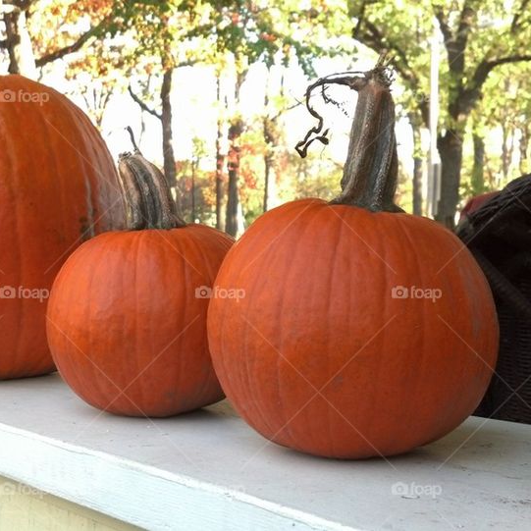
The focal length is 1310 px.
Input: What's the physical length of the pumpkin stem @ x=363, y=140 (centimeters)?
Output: 12.0 cm
